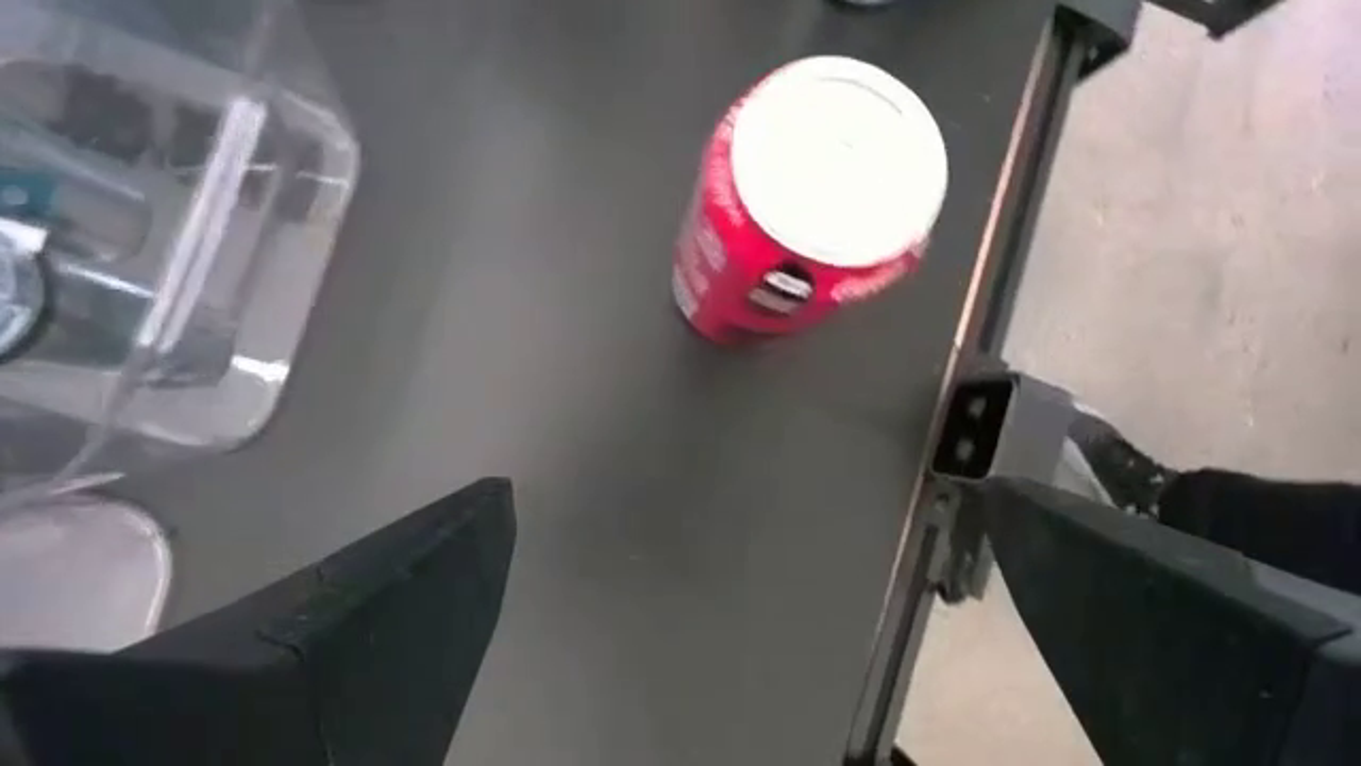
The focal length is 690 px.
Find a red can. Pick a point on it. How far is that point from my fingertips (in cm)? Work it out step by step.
Where the fingertips would meet: pixel (750, 511), depth ≈ 11.0 cm
Red can: pixel (819, 190), depth ≈ 16.9 cm
Ahead = object depth - fingertip depth = 16.9 - 11.0 = 5.9 cm
Right of the fingertips ≈ 2.3 cm
Down from the fingertips ≈ -6.8 cm
Distance = √(ahead² + right² + down²) = √(5.9² + 2.3² + (-6.8)²) = 9.3 cm
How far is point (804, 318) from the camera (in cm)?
20.7
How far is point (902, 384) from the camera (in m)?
0.30
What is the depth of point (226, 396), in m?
0.26
